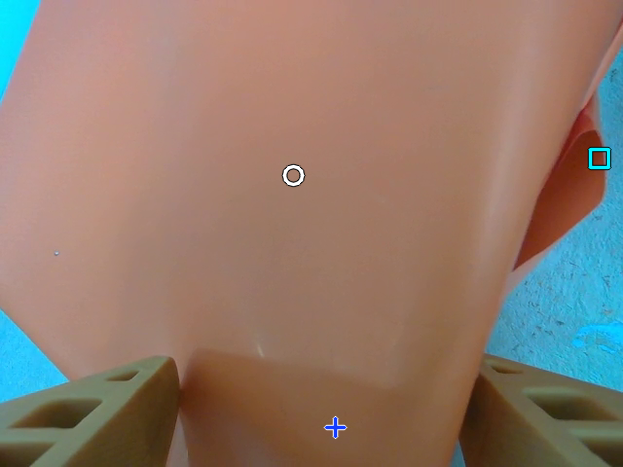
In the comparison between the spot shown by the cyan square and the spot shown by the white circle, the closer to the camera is the spot shown by the white circle.
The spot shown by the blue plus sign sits 72 mm from the camera.
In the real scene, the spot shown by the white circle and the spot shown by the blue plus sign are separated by 53 mm, point to point.
